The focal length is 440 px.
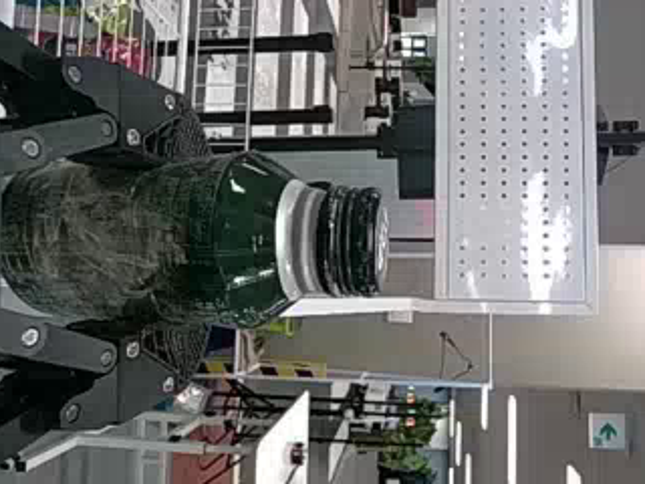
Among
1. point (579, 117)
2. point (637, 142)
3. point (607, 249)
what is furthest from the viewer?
point (607, 249)

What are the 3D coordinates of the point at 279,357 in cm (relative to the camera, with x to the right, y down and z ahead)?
(-21.3, 58.6, 224.3)

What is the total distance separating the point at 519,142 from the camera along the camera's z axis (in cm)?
51.4

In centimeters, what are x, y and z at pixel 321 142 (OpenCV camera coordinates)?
(0.0, -34.2, 150.9)

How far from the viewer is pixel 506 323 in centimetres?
200.3

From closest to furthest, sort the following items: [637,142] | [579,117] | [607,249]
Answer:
1. [579,117]
2. [637,142]
3. [607,249]

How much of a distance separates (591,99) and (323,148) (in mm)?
1071

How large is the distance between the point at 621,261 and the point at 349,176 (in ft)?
4.548

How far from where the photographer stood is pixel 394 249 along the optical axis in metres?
2.197

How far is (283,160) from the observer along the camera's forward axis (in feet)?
7.846

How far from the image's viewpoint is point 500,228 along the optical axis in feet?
1.676

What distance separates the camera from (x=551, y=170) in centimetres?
50.5

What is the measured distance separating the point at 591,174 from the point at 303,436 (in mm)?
1474

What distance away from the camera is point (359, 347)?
214.3cm

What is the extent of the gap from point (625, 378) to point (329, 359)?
1.386 metres

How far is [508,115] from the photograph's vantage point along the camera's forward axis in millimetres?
519

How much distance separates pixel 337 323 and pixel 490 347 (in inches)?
29.13

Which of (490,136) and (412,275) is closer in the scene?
(490,136)

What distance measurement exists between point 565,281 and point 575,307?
0.108 ft

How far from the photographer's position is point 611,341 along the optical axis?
189.7 cm

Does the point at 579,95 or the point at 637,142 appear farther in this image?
the point at 637,142

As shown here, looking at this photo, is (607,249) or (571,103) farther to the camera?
(607,249)

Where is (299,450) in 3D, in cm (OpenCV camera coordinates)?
(-7.9, 74.1, 156.5)
